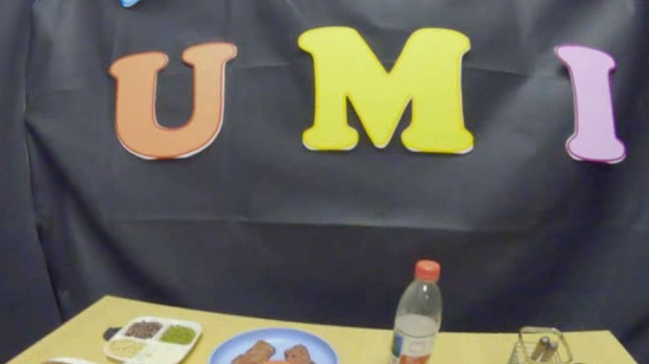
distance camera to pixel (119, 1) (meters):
0.821
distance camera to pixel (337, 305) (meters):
0.829
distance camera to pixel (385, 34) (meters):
0.781
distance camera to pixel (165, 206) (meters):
0.848
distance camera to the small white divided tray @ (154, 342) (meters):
0.587
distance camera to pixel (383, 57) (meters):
0.789
